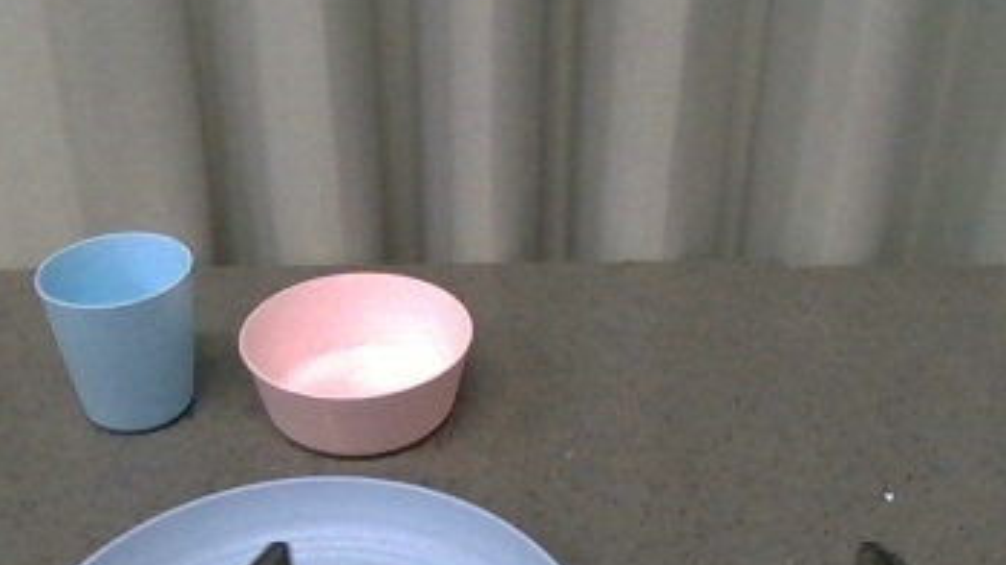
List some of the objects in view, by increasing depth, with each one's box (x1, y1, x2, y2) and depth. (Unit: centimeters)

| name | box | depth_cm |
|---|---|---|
| blue cup | [35, 233, 196, 432] | 54.5 |
| pink bowl | [239, 271, 473, 455] | 63.7 |

